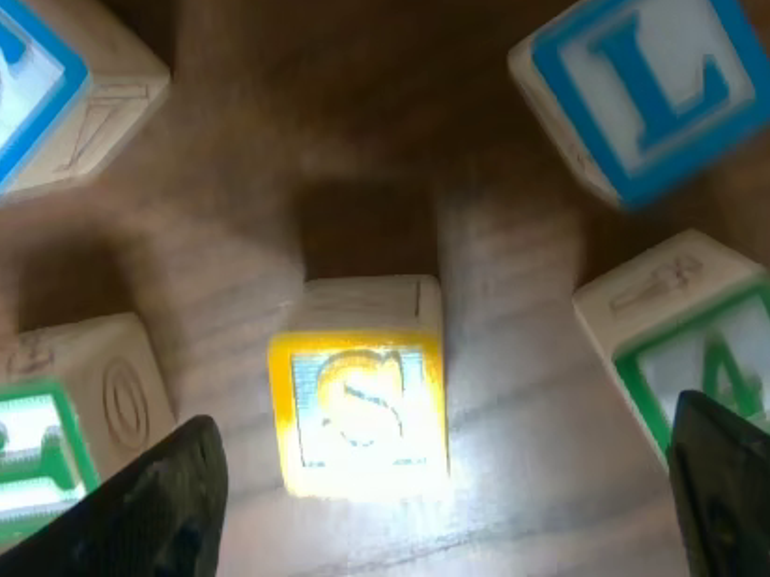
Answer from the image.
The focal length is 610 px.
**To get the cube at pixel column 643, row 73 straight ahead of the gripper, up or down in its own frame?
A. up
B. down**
A.

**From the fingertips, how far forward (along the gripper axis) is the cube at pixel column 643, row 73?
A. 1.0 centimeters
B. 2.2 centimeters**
B.

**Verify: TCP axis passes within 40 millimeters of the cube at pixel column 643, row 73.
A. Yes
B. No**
B.

